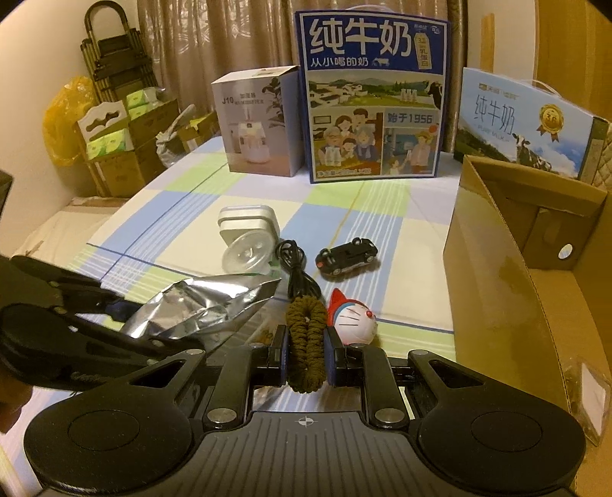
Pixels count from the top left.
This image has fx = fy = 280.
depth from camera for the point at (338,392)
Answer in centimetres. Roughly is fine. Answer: 21
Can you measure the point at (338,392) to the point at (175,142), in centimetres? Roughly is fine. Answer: 115
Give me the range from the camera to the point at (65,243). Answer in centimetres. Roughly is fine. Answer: 93
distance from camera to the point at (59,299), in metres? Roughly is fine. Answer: 0.12
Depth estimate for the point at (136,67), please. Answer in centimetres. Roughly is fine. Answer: 129
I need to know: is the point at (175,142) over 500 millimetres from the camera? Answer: Yes.
